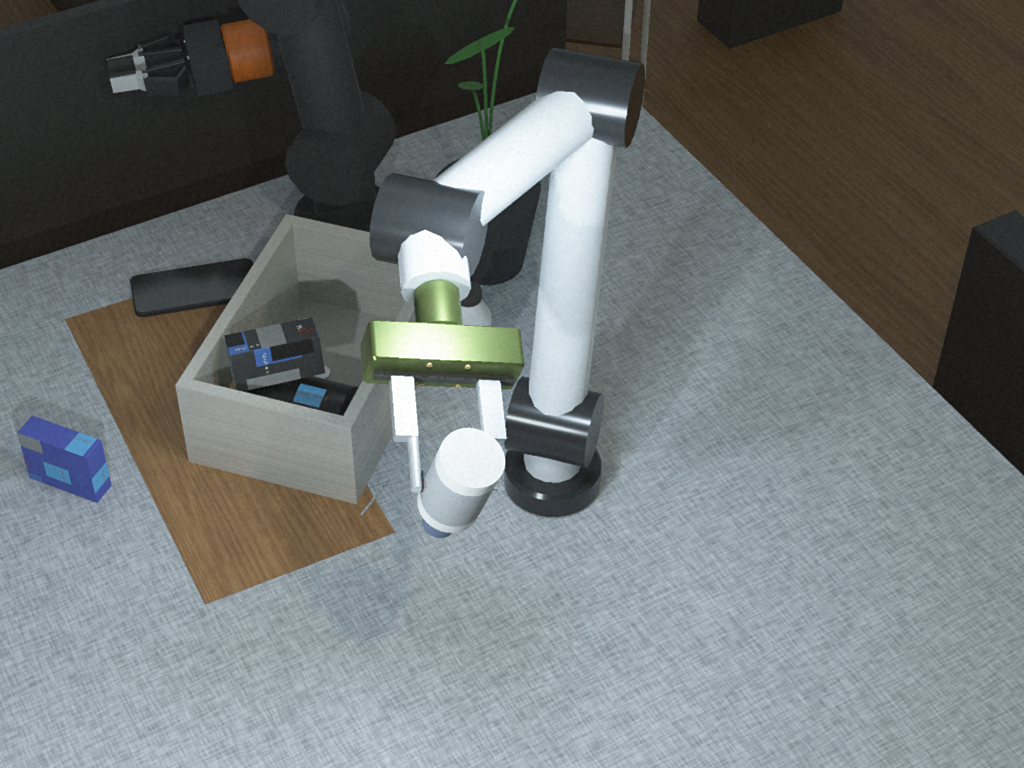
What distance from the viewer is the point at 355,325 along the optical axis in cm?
212.7

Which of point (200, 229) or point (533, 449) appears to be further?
point (200, 229)

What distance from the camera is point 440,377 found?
5.049 ft

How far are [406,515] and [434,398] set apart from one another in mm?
179

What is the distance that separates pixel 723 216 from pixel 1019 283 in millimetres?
811

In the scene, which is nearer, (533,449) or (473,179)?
(473,179)

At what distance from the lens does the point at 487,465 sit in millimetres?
1441

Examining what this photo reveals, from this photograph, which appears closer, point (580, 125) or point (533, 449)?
point (580, 125)

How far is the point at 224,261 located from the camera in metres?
2.199

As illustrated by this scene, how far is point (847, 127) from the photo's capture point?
3.777m

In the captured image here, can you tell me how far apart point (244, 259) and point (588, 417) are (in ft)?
1.896

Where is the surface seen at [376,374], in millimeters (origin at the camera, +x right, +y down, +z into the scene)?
(-116, -8, 1523)

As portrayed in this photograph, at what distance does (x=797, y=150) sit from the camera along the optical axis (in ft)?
12.200

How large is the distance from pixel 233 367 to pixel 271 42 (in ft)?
1.666

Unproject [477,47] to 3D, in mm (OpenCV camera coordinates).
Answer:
(-38, -369, 1945)

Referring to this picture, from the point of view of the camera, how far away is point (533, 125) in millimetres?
1644

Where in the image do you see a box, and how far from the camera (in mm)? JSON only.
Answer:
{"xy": [64, 459], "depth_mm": 1898}

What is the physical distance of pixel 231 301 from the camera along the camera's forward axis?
1.982 m
